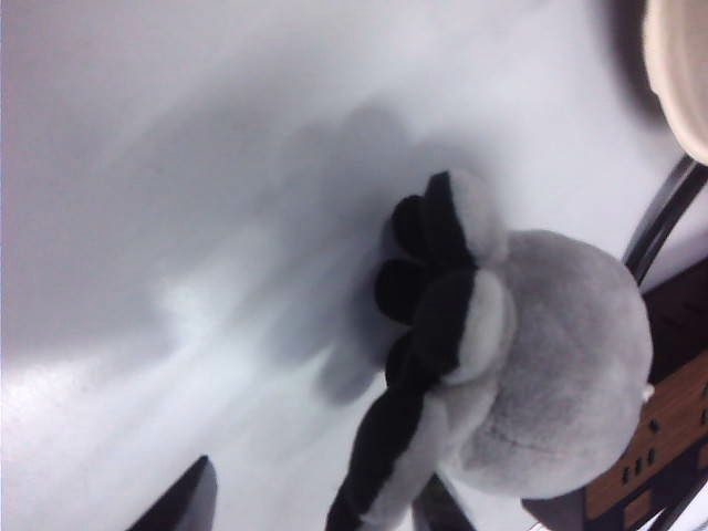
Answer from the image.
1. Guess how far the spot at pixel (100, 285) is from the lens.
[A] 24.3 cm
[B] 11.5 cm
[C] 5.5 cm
B
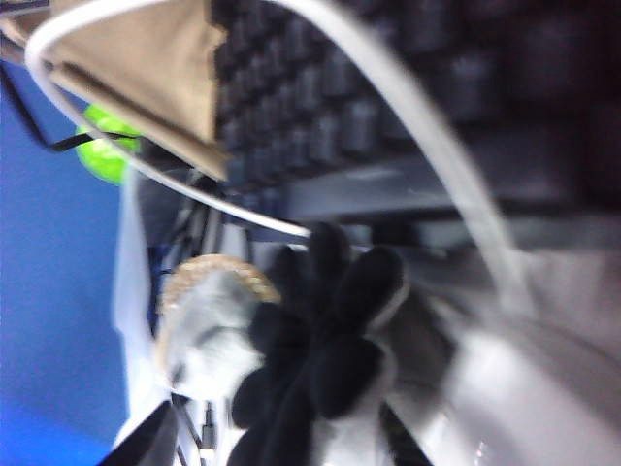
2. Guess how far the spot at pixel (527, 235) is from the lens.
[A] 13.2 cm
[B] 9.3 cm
B
